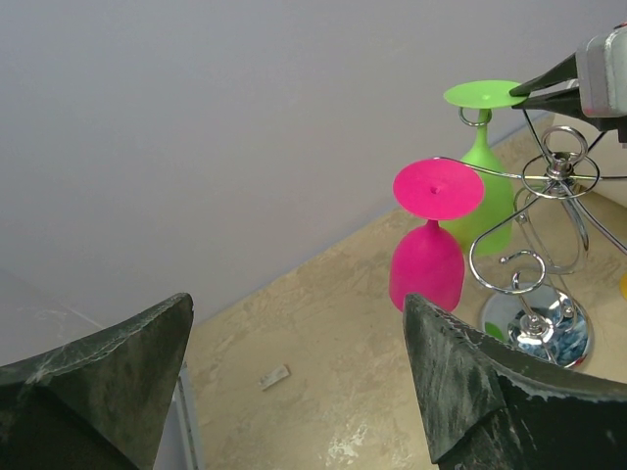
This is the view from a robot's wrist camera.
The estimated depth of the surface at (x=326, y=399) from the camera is 599 mm.
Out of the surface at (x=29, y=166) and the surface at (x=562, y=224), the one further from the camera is the surface at (x=562, y=224).
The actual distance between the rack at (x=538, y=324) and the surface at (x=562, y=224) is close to 205 mm.
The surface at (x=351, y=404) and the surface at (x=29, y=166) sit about 555 mm from each other.
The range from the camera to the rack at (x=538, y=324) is 527 mm.
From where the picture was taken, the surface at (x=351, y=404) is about 581 mm away.
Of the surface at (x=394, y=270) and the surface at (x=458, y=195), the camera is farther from the surface at (x=394, y=270).
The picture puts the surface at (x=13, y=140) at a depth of 461 mm.
